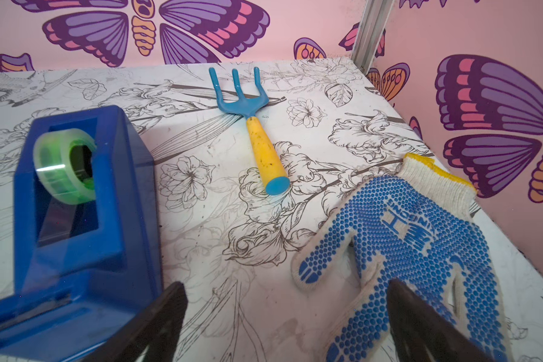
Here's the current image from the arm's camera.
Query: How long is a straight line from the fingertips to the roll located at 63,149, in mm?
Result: 153
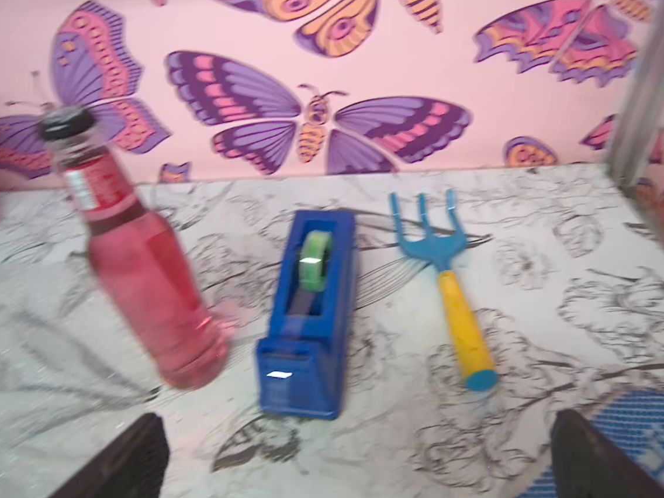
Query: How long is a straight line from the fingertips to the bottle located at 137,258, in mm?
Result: 197
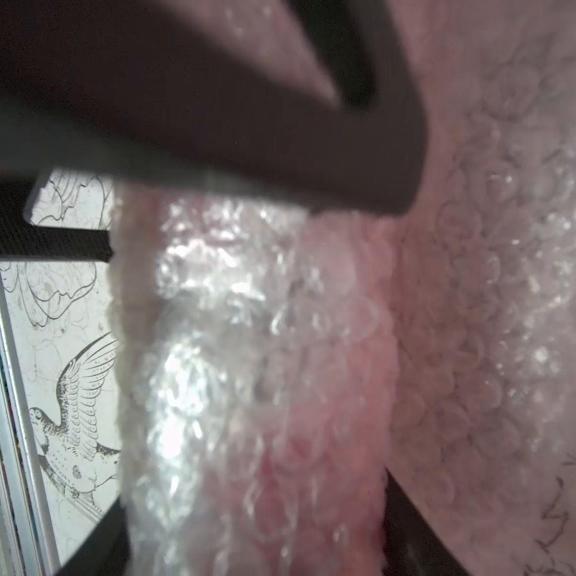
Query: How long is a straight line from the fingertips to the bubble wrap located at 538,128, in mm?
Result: 111
